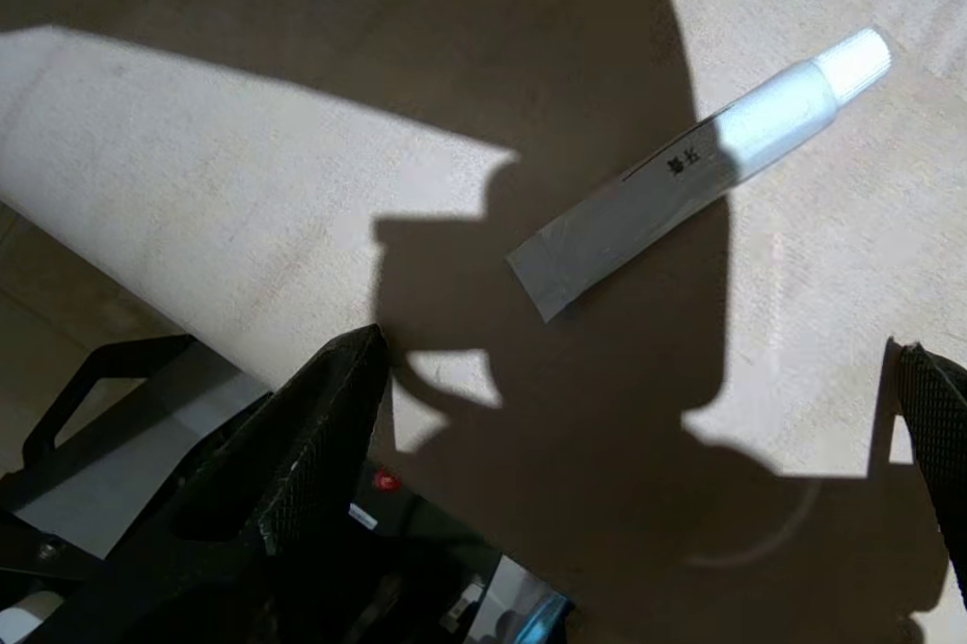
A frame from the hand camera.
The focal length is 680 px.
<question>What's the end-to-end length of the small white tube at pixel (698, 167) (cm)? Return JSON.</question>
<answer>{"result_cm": 7.7}</answer>
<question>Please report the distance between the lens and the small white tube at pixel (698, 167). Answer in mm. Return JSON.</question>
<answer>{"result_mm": 116}</answer>
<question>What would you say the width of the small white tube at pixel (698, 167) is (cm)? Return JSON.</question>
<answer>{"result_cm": 1.2}</answer>
